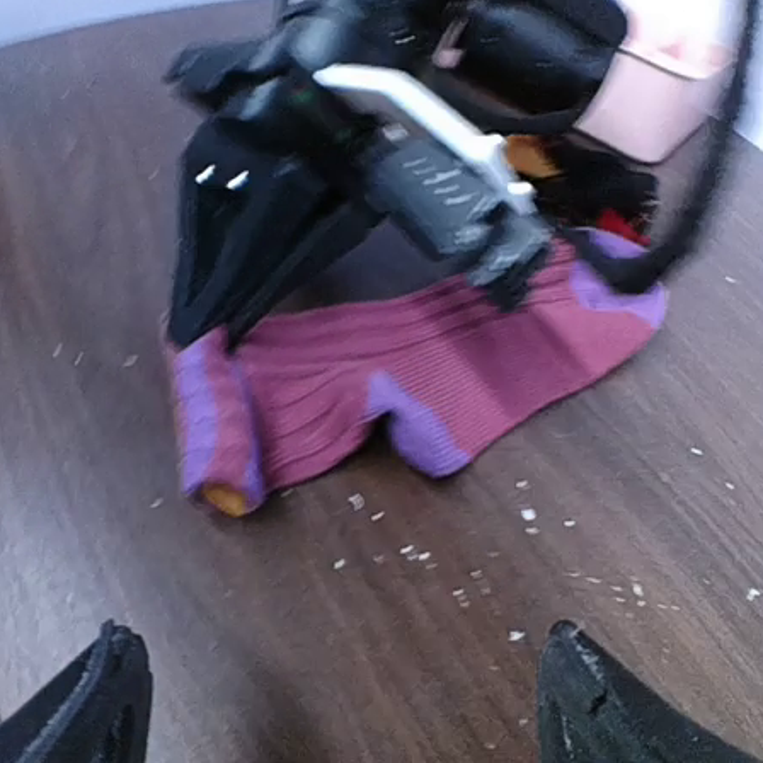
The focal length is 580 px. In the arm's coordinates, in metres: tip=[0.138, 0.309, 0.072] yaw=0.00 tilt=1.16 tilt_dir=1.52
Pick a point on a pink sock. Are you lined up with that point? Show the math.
Pink sock: at (443, 367)
Going straight down, the gripper lands at: (315, 707)
Offset right in the picture: about 0.049 m
Offset up in the picture: about 0.126 m
Picture right, in the arm's axes = (cos(yaw), sin(yaw)) = (cos(0.00), sin(0.00)) = (1.000, 0.000)
Picture up, in the arm's axes = (-sin(yaw), cos(yaw)) = (0.000, 1.000)
Move = offset right * picture right + offset up * picture up = 0.049 * (1.000, 0.000) + 0.126 * (0.000, 1.000) = (0.049, 0.126) m
New position = tip + move = (0.138, 0.309) + (0.049, 0.126) = (0.187, 0.435) m
Distance to move = sqrt(0.049^2 + 0.126^2) = 0.135 m
Lined up (within 0.02 m)? 0.135 >= 0.02, so no
